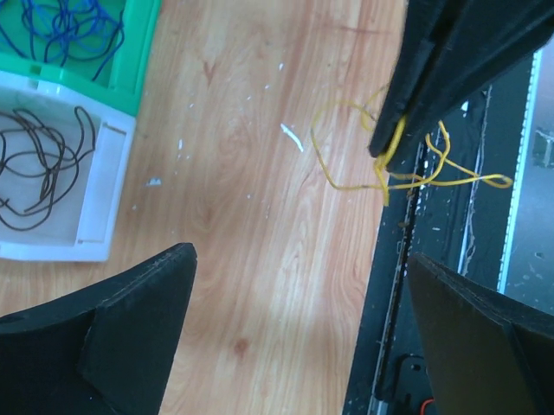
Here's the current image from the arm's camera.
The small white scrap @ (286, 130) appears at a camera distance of 371 mm.
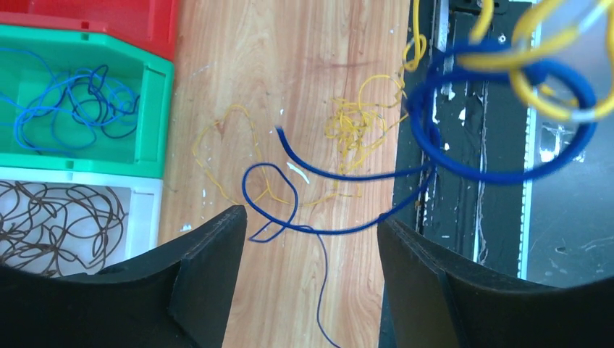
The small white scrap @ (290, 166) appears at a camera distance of 353 mm.
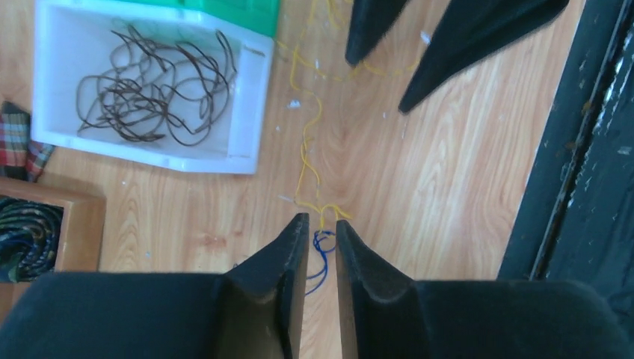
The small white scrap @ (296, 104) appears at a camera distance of 311 mm.
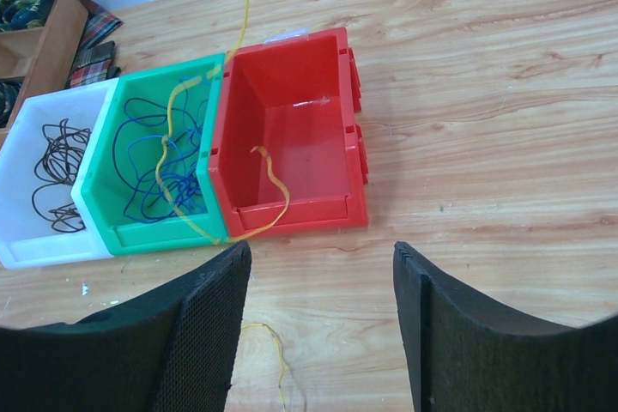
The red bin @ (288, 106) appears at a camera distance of 412 mm.
